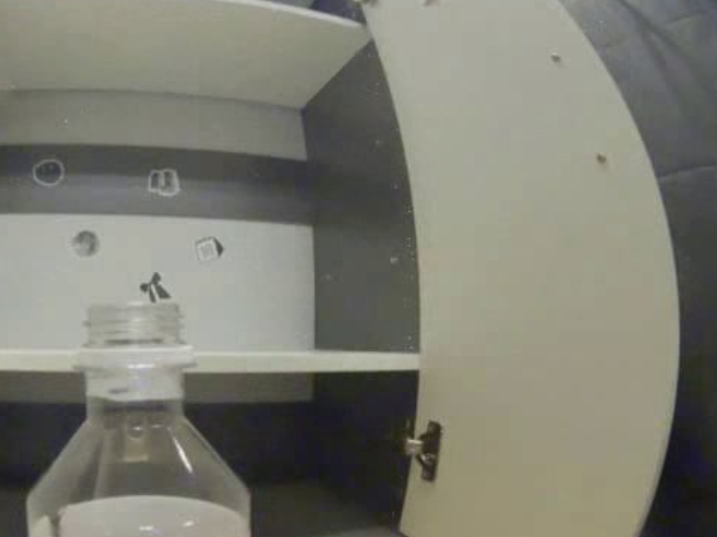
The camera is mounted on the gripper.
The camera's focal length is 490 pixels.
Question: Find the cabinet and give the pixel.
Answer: (156, 244)

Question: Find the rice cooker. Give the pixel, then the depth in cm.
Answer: I can't spot any rice cooker.

